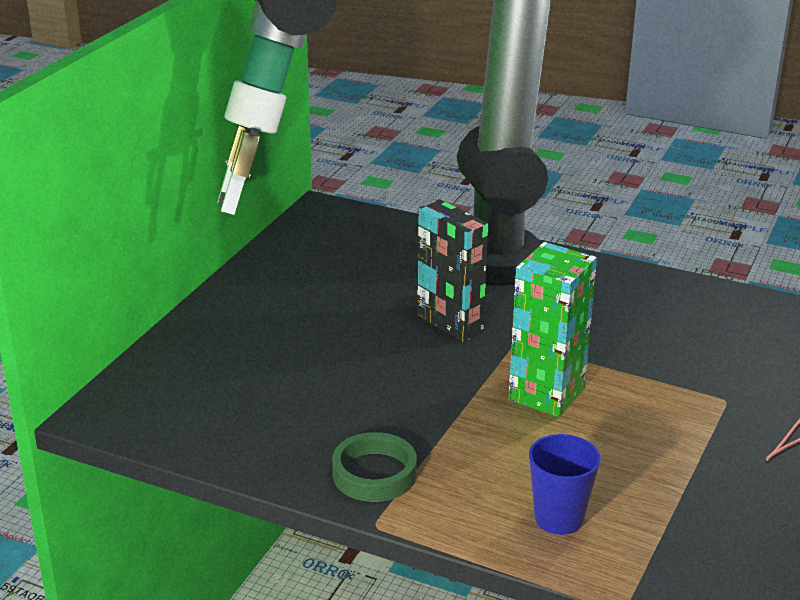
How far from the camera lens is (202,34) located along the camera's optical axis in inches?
66.90

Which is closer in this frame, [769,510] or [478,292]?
[769,510]

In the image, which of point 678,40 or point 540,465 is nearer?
point 540,465

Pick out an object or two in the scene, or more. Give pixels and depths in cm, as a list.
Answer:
- box [452, 269]: 167.8 cm

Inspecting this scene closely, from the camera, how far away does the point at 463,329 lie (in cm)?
170.5

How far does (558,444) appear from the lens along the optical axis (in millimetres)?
1408

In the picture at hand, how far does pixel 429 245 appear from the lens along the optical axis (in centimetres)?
169.7

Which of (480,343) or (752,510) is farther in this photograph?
(480,343)

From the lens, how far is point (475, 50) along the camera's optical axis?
3993 millimetres

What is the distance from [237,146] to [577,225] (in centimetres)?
173.1

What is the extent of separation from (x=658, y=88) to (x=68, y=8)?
1.897 m

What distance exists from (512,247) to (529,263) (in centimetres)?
32.9

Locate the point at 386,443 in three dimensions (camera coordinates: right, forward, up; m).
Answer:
(-0.015, 1.503, -0.164)

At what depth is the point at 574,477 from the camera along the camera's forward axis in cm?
134.4

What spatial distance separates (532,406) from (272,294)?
427 mm

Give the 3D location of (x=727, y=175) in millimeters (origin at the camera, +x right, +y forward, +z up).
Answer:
(875, 3519, 333)

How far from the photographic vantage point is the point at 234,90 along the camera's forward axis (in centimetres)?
166.5

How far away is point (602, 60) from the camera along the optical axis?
12.805 ft
